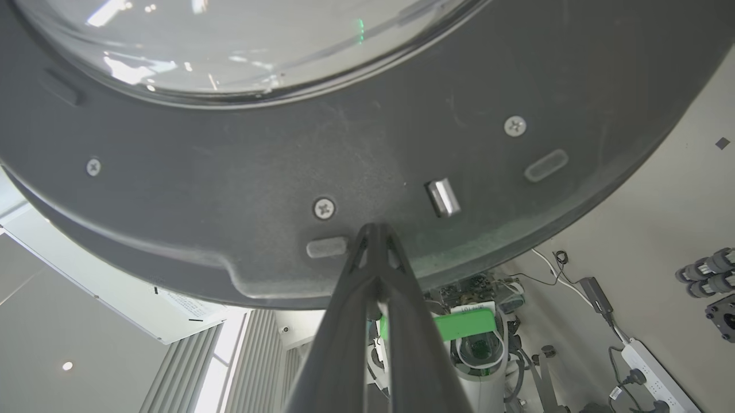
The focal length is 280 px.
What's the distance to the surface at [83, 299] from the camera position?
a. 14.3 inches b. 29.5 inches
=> b
